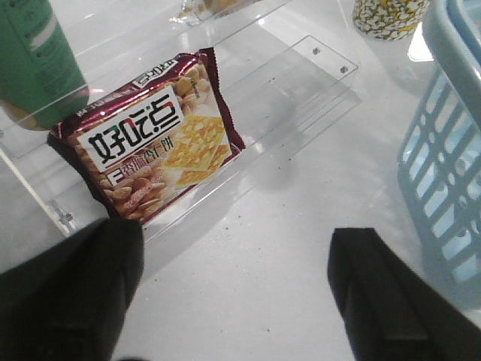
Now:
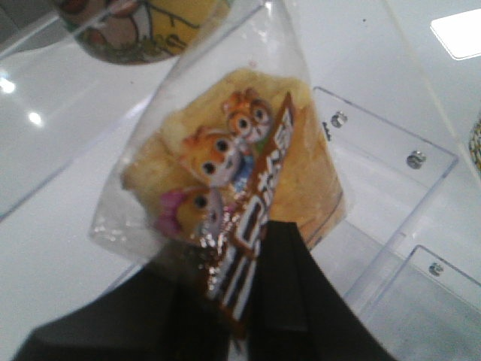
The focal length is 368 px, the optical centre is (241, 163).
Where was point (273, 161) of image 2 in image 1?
out of view
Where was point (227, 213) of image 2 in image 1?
out of view
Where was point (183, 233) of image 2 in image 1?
out of view
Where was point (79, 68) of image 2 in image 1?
out of view
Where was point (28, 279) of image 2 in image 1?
[78, 45]
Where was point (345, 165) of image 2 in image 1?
[282, 13]
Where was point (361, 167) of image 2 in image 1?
[292, 15]
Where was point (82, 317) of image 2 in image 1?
on the gripper
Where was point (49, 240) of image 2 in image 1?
[91, 28]
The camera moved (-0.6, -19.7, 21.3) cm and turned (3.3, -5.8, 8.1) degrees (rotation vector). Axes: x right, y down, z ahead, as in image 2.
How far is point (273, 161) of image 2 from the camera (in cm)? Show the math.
Match in image 1: out of view, so can't triangulate
Depth by eye ≈ 10.0 cm
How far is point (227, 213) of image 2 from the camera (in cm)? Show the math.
Match in image 1: out of view, so can't triangulate
Depth by eye ≈ 8.6 cm
